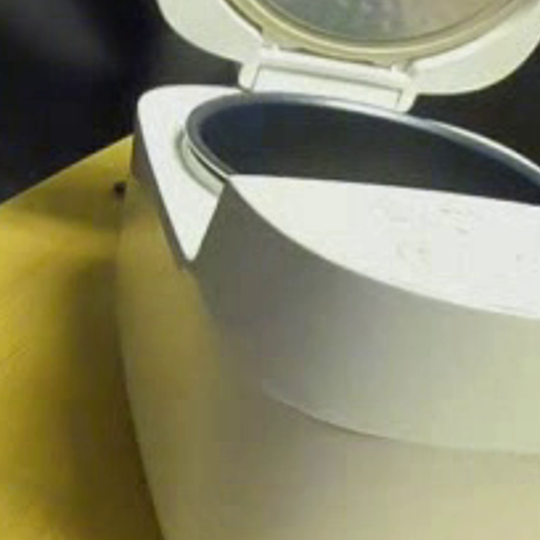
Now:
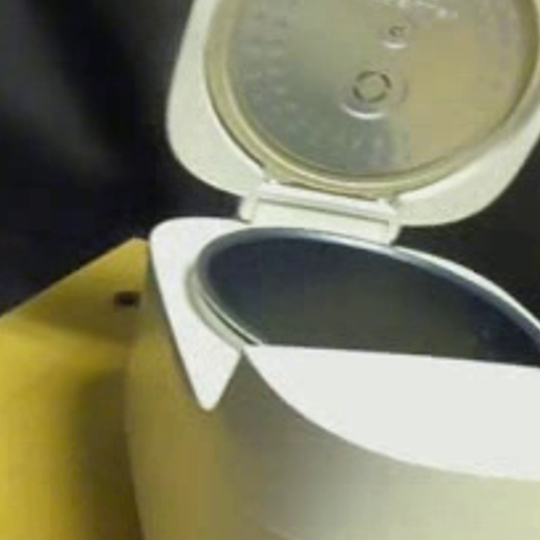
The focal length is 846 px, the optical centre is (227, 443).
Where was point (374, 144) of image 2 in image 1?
[384, 8]
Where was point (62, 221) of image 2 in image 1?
[57, 120]
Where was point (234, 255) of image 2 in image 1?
[229, 116]
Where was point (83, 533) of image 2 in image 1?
[73, 430]
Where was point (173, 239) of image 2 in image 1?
[162, 104]
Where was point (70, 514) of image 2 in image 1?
[59, 411]
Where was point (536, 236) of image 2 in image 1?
out of view
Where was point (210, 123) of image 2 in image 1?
out of view
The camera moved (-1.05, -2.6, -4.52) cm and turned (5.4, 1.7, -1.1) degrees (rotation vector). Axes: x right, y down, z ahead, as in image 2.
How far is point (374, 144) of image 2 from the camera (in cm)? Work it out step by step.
Same point in image 1: (384, 8)
Lens distortion: too large to triangulate
Estimated depth ≈ 48.3 cm
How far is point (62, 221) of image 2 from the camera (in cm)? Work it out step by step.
Same point in image 1: (57, 120)
Lens distortion: too large to triangulate
Estimated depth ≈ 85.3 cm
